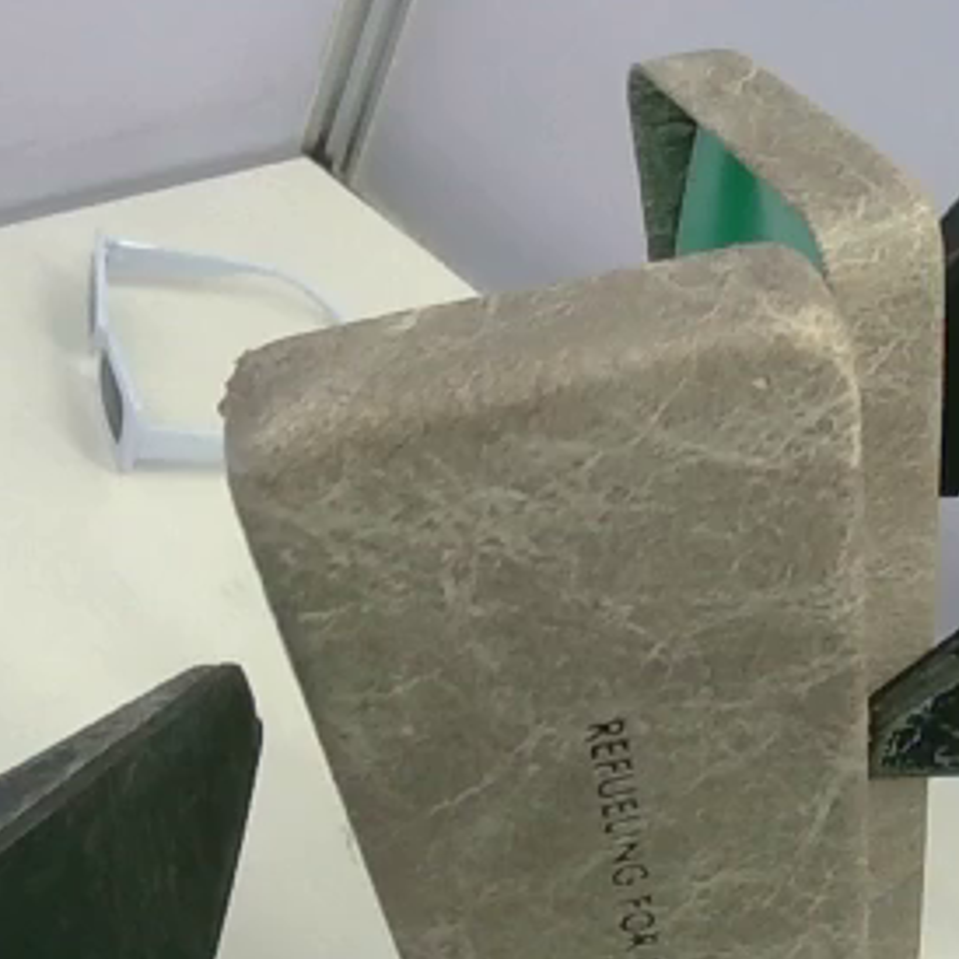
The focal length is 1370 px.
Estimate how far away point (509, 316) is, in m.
0.141
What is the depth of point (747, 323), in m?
0.137
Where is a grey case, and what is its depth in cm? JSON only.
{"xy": [551, 523], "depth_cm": 14.2}
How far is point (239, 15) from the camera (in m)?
0.814
